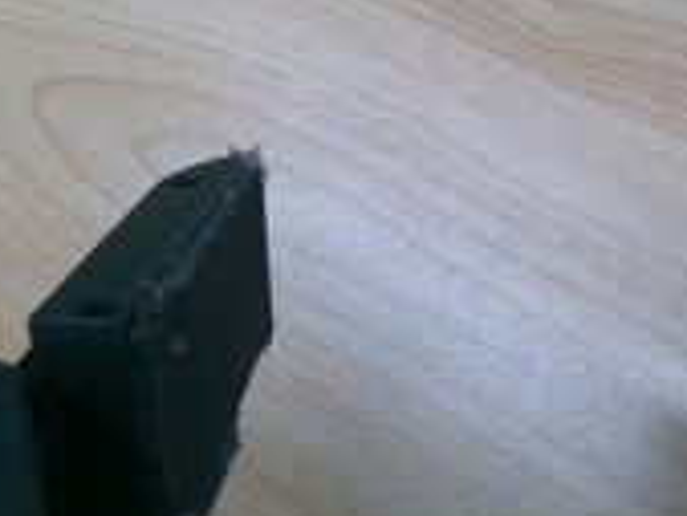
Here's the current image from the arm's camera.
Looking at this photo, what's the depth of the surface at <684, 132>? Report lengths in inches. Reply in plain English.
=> Relative to the camera, the surface at <684, 132> sits at a depth of 5.5in.
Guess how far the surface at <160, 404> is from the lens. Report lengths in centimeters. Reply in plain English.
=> The z-distance from the camera to the surface at <160, 404> is 7.0cm.
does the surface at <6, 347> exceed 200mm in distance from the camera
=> nope
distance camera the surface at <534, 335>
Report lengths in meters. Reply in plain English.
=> The range from the camera to the surface at <534, 335> is 0.122m.
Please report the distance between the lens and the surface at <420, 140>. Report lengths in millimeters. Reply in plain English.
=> The range from the camera to the surface at <420, 140> is 141mm.
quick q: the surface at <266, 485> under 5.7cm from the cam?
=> nope
